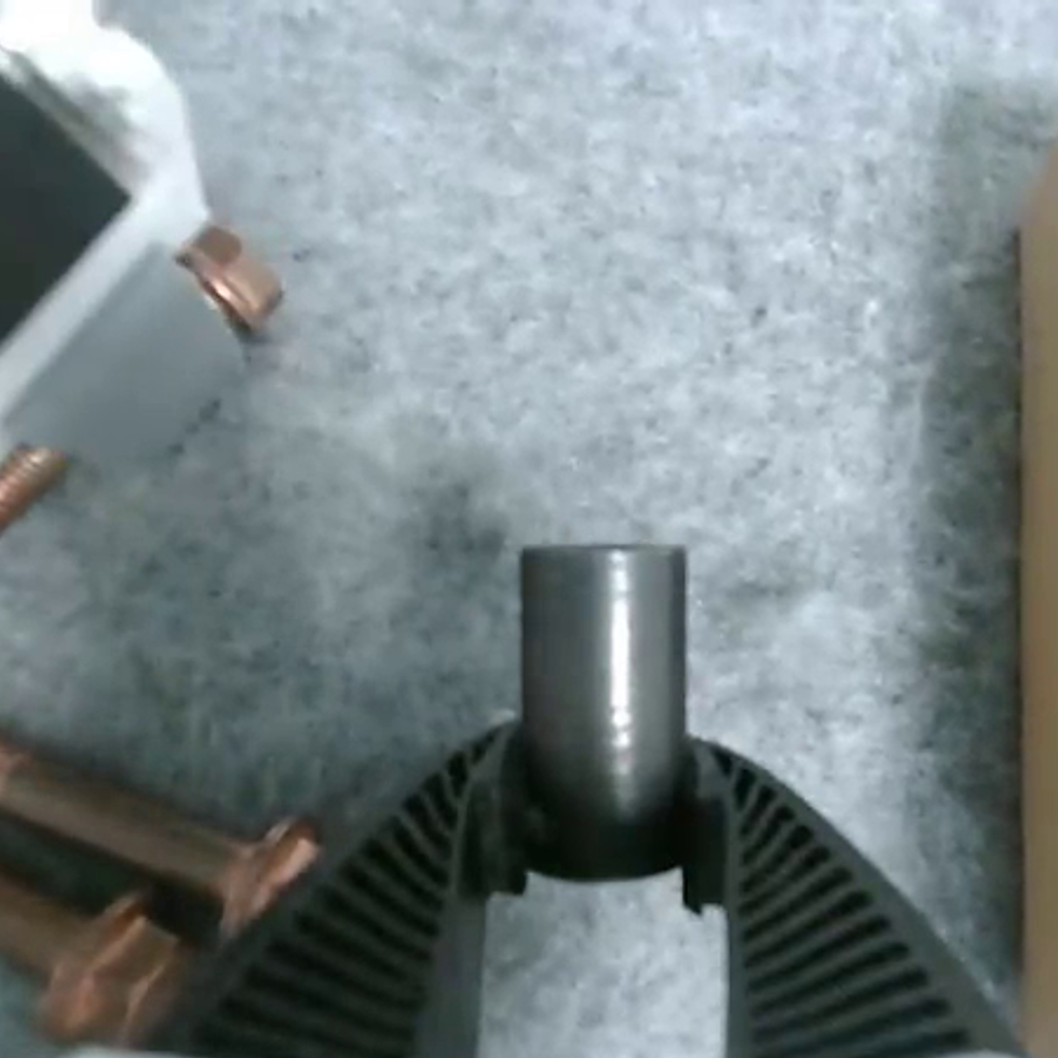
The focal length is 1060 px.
Prompt: I'm curious how long the black sleeve is. Reply in plain English.
Response: around 3.6 cm

Prompt: How much jaw opening does the black sleeve require? Reply in plain English.
Response: About 1.8 cm.

